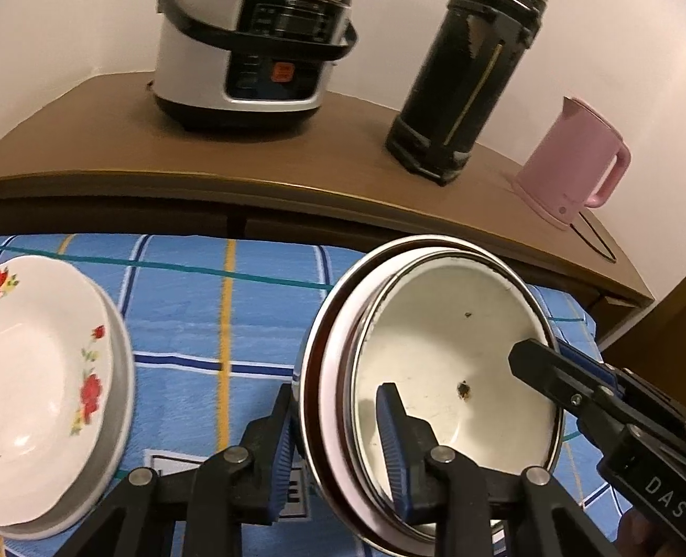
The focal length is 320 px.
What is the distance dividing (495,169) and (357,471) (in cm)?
64.7

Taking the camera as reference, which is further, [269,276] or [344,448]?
[269,276]

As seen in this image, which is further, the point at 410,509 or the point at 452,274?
the point at 452,274

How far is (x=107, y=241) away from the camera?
223 millimetres

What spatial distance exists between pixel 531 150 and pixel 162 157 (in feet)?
2.766

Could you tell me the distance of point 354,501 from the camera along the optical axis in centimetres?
7.4

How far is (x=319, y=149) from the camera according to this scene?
34.7 cm

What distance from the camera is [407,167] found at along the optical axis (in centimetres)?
38.5

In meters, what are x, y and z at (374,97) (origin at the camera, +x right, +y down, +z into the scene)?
(0.067, -0.379, 0.594)

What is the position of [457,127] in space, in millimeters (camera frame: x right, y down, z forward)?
(132, -179, 329)

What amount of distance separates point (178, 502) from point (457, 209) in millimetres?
378

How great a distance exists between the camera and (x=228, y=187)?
26.4 centimetres

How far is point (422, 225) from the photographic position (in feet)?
1.080

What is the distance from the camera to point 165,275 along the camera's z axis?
0.722 feet

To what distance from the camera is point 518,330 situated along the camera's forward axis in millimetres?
132

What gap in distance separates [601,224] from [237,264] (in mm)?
1131

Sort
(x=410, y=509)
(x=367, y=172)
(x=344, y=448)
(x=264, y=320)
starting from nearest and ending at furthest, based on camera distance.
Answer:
1. (x=410, y=509)
2. (x=344, y=448)
3. (x=264, y=320)
4. (x=367, y=172)

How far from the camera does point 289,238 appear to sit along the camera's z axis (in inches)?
12.52

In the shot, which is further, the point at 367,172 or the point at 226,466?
the point at 367,172

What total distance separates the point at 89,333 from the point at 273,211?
19.9 cm

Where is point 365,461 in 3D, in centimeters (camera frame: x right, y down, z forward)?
(0.6, 5.0, 7.7)

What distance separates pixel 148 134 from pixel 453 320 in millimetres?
342

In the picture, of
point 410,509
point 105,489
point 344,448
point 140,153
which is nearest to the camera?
point 410,509
